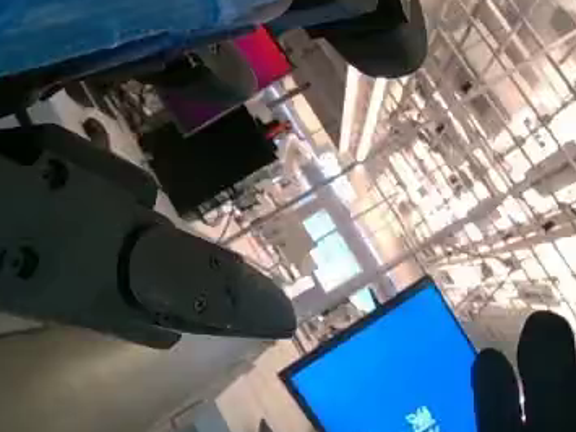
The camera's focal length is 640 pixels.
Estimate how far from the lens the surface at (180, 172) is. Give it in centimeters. Roughly 172.8 cm.
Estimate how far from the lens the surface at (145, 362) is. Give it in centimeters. Roughly 255.7 cm.
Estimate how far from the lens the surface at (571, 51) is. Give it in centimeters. Roughly 387.8 cm.
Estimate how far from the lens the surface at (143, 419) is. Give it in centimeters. Roughly 224.0 cm.
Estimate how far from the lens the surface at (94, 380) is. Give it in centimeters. Roughly 206.3 cm.
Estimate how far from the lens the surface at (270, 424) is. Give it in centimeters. Roughly 128.4 cm.
